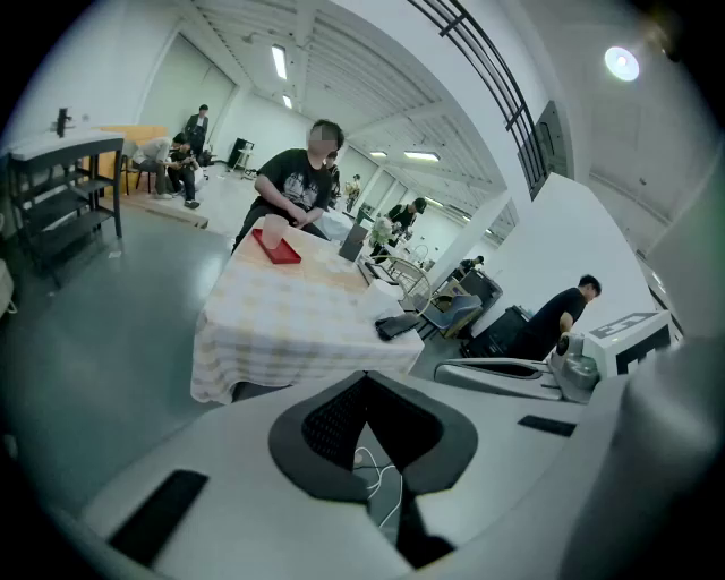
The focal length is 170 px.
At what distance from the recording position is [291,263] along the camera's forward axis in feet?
1.715

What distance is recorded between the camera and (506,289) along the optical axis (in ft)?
7.386

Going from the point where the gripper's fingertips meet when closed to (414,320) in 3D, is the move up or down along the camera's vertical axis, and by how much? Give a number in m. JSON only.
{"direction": "down", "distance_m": 0.049}

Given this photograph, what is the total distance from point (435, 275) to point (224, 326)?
115.38 inches

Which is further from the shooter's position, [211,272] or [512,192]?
[512,192]

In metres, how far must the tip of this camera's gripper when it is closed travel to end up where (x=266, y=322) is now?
0.287

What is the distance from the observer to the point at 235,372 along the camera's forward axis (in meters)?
0.292

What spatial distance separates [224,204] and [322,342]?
10.730 ft

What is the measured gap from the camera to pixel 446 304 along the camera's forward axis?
77.91 inches

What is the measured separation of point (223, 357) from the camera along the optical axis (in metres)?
0.270

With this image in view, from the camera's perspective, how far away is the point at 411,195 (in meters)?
5.125

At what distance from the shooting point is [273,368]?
0.329 meters

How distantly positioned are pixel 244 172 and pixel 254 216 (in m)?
5.135

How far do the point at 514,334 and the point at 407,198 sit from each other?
500.7cm

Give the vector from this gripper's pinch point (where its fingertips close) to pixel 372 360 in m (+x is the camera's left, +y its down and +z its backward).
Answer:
(-0.015, 0.144, -0.337)

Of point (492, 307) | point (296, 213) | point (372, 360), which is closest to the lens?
point (372, 360)

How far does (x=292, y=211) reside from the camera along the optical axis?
3.042 feet

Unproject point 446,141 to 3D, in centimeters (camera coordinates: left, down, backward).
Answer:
(-146.4, -261.2, -228.1)

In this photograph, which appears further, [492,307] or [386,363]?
[492,307]

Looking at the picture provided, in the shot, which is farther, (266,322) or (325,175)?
(325,175)

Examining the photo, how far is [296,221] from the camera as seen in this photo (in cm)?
99.1

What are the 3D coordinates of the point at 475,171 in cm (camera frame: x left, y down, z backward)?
(-222.4, -234.6, -266.5)

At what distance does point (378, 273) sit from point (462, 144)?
3.108 m

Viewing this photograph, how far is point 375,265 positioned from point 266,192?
76.0cm

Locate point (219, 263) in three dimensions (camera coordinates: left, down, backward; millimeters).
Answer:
(1165, -205, -1132)

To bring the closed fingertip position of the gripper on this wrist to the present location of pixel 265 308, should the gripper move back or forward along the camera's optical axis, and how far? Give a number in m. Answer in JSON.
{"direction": "forward", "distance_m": 0.227}

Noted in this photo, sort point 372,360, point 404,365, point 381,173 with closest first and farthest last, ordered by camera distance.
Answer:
point 372,360, point 404,365, point 381,173
